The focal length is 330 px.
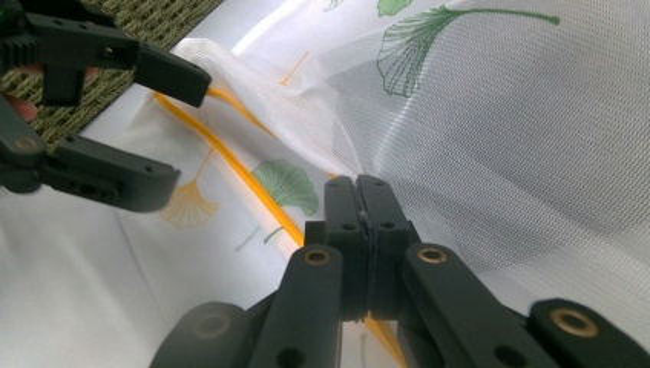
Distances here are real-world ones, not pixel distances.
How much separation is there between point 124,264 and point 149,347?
58 mm

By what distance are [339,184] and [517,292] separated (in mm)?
84

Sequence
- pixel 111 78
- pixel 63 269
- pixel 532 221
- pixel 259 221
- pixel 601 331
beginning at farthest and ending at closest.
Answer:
pixel 111 78 > pixel 63 269 > pixel 259 221 > pixel 532 221 > pixel 601 331

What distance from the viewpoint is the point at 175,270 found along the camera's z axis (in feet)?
0.649

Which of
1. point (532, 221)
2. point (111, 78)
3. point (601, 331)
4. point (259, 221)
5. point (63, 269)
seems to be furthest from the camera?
point (111, 78)

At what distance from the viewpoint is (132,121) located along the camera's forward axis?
0.280 metres

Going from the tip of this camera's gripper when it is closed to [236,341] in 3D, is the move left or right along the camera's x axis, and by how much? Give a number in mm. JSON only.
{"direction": "left", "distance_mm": 23}

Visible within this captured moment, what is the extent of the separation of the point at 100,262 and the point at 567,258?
26.1 centimetres

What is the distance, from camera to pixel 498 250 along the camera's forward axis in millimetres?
132

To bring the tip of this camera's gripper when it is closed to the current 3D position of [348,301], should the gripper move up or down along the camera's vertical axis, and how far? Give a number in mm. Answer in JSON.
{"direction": "down", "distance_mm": 22}

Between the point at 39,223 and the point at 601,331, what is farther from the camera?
the point at 39,223

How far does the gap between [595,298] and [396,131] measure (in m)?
0.107

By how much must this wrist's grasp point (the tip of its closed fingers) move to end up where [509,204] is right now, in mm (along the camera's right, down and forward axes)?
(65, 2, 20)

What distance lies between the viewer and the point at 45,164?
4.80 inches

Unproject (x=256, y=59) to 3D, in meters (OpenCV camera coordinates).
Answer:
(-0.055, -0.100, 0.268)

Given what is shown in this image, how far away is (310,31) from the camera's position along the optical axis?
0.860ft

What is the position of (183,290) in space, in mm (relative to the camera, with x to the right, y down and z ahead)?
(-81, 61, 190)

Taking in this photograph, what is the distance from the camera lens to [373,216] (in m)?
0.084

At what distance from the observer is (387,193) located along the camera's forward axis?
0.317 ft

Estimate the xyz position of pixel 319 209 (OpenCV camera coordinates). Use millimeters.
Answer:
(-3, 14, 188)

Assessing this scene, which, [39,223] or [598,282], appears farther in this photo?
[39,223]

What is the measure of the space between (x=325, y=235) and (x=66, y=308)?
22.1 cm

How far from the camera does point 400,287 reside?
3.06 inches

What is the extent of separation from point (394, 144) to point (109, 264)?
196 millimetres

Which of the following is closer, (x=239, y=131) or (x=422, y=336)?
(x=422, y=336)

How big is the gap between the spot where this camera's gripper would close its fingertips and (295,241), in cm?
7.9

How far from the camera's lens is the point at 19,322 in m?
0.217
